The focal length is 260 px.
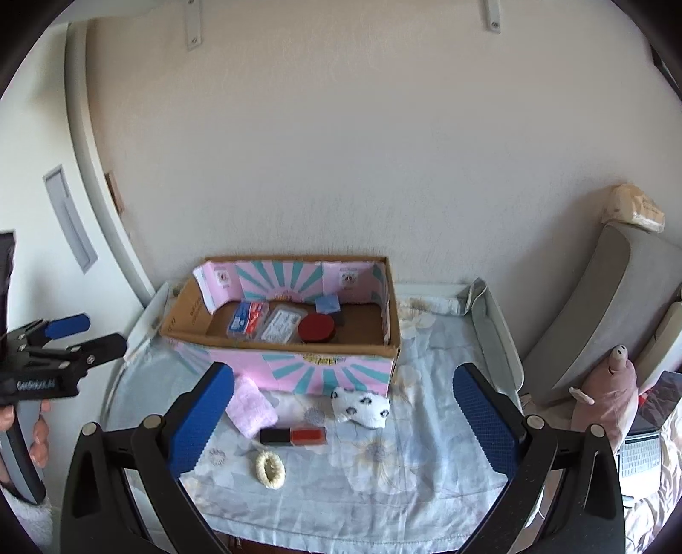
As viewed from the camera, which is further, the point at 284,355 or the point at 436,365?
the point at 436,365

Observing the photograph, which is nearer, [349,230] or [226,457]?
[226,457]

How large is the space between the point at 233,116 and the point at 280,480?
1.415 ft

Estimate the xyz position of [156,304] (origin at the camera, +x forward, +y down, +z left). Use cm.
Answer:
(41.2, 3.3, 35.5)

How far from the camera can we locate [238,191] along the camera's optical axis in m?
0.324

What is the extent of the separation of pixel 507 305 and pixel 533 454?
45.9 cm

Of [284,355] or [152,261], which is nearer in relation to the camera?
[284,355]

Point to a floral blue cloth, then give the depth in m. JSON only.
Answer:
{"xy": [405, 490], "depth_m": 0.217}

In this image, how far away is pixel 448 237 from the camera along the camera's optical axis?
13.90 inches

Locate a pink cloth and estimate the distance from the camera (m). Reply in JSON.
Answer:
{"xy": [249, 407], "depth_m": 0.278}

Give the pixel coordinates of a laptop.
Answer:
(640,456)

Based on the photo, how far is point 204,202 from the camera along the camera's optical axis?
33.4cm

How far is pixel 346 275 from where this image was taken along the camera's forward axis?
1.269ft

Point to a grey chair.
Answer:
(610, 307)

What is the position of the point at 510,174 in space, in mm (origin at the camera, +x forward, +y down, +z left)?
(277, -154, -231)

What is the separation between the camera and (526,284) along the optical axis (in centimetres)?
38.7

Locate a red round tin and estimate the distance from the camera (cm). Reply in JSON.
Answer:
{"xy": [316, 328], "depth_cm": 34.6}

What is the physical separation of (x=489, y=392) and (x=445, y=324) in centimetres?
33.4

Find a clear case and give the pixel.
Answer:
(284,324)

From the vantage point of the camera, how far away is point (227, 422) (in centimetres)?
28.2

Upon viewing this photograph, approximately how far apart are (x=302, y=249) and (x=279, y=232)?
43 millimetres

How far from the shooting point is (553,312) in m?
0.421

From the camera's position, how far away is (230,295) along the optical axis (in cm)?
42.4
